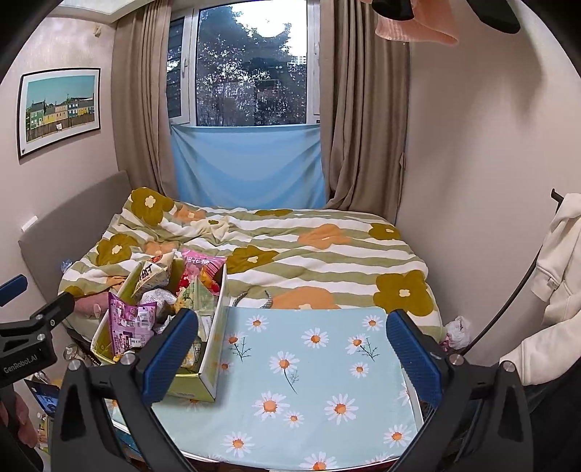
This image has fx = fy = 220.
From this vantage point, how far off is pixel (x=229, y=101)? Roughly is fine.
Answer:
Depth: 4 feet.
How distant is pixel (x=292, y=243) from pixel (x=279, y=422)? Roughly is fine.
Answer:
approx 3 feet
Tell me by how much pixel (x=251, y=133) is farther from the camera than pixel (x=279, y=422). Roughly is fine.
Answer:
4 feet.
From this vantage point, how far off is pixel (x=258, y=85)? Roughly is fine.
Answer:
About 4 feet from the camera.
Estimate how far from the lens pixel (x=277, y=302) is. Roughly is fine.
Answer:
Roughly 3 feet.
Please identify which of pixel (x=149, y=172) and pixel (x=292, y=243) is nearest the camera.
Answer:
Pixel (x=292, y=243) is closest.
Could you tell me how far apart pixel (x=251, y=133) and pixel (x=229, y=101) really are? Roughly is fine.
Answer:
Around 1 foot, point to point.
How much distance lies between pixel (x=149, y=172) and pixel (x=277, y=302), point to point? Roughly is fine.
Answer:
4 feet or so.
